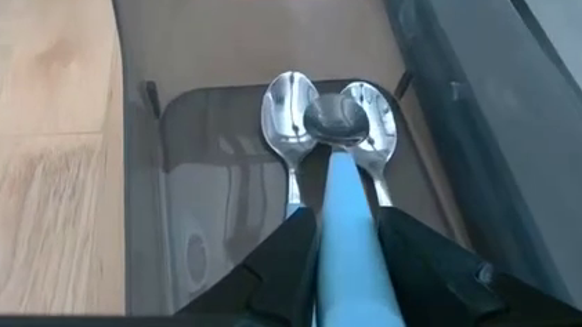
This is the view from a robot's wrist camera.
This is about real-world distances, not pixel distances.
The distance of the point at x=26, y=51 from the point at x=318, y=36 is about fifteen centimetres.
The camera is separated from the point at x=318, y=36 by twenty-five centimetres.
A straight line from the point at x=149, y=302 to the point at x=343, y=32 would be eighteen centimetres long.
The point at x=169, y=69 and the point at x=432, y=159 are fourteen centimetres apart.
Along the camera's viewing axis, the point at x=26, y=51 is twenty-two centimetres out.
The scene depth at the point at x=169, y=69 is twenty-three centimetres.
The distance from the camera to the point at x=149, y=302 is sixteen centimetres.
